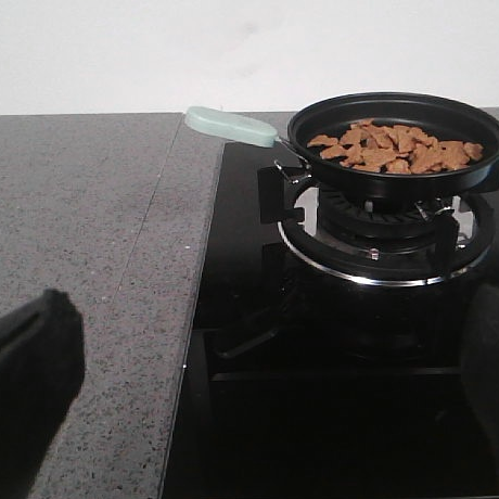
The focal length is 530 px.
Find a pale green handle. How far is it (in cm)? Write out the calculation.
Position in the image: (214, 123)
Endpoints: (186, 116), (277, 137)
Size in the image = sqrt((277 - 186)**2 + (137 - 116)**2) = 93 px
True size ~ 6.4 cm
Depth = focal length * true size / size in the image = 530 * 6.4 / 93 = 36.5 cm
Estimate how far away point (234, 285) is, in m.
0.39
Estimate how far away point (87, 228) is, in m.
0.46
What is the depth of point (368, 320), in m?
0.36
